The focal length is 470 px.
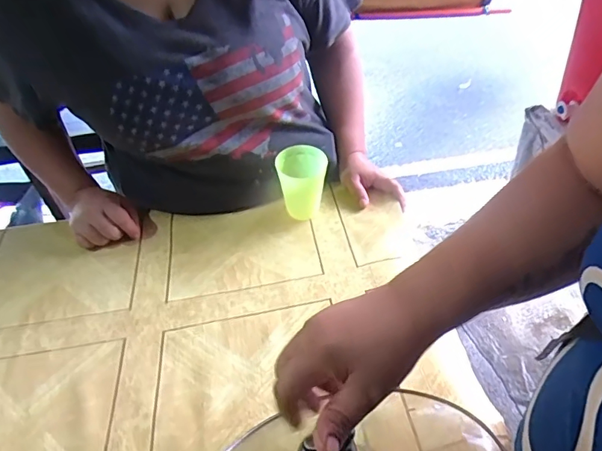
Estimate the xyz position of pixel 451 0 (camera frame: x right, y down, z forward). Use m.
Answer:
(0.513, -0.766, 1.566)

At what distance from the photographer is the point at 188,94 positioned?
611 millimetres

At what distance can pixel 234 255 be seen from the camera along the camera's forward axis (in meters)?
0.686

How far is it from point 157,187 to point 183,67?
0.624 ft

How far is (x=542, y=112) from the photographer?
1.247 meters

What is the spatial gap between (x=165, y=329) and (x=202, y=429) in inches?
5.95

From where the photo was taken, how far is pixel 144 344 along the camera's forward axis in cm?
58.2

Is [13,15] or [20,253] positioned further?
[20,253]

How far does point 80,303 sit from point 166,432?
24.6 centimetres

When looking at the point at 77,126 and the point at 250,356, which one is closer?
the point at 250,356

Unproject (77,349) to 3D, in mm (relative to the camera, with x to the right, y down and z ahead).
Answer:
(-272, 152, 592)

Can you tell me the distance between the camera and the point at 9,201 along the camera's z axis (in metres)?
2.387

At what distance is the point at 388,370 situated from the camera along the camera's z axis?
334 millimetres

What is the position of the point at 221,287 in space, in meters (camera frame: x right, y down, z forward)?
(-0.107, 0.084, 0.644)

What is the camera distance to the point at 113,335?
608 millimetres

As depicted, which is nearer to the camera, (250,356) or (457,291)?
(457,291)

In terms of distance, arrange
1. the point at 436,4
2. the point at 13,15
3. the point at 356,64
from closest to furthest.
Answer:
the point at 13,15, the point at 356,64, the point at 436,4

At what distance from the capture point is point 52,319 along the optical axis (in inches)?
25.02

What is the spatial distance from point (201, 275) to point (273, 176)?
0.186 meters

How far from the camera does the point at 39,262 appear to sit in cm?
71.4

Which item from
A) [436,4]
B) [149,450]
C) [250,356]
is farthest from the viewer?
[436,4]

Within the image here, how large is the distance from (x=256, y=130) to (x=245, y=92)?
0.061 meters

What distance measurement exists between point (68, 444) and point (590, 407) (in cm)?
48.2
